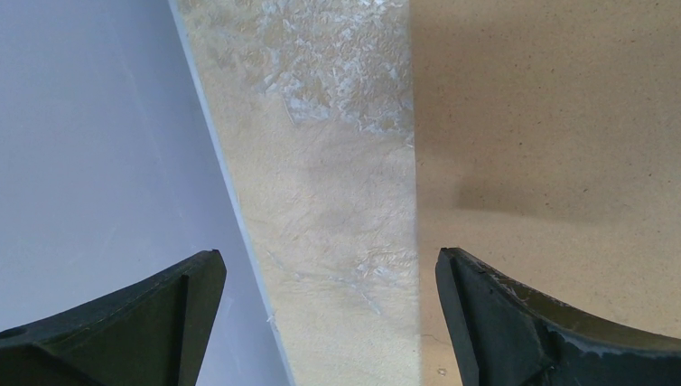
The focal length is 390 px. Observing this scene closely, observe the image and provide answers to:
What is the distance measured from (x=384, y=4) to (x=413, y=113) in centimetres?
4.4

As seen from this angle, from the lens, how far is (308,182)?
20.2 centimetres

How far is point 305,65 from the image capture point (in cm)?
17.3

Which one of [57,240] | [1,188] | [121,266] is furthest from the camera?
[121,266]

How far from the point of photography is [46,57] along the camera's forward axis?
18.6 cm

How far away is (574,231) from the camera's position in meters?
0.155

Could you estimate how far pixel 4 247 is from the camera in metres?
0.176

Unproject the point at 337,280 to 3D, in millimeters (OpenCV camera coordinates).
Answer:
(-2, 51, 225)

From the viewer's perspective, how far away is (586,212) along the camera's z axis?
14.9 cm

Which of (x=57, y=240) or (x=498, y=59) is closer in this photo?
(x=498, y=59)

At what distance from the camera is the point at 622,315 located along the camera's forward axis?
161 millimetres

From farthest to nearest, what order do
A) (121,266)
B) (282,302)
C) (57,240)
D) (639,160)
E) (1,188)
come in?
1. (282,302)
2. (121,266)
3. (57,240)
4. (1,188)
5. (639,160)

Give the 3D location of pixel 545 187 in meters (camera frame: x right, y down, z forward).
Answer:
(0.082, -0.002, 0.152)

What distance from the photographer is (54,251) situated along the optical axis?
19.4cm

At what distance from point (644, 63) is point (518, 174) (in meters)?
0.054

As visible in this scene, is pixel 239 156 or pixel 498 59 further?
pixel 239 156

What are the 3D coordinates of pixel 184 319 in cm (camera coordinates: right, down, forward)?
(-4.6, 3.7, 11.5)

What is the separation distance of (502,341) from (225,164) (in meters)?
0.175

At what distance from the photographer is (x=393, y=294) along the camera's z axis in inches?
8.31

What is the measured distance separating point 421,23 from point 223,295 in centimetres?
23.6

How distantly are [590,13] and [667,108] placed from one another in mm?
41

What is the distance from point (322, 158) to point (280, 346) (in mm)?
160

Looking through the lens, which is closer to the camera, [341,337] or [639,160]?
[639,160]
